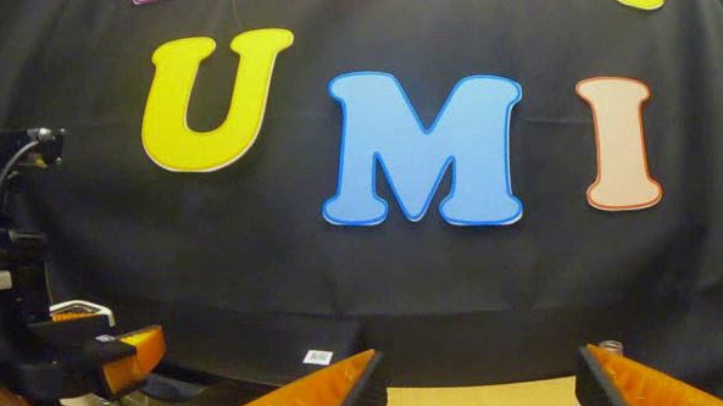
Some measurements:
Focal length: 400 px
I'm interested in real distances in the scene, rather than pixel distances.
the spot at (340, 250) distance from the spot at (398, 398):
12 inches
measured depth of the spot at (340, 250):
26 inches
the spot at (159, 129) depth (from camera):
27 inches
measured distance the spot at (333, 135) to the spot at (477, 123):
10 inches
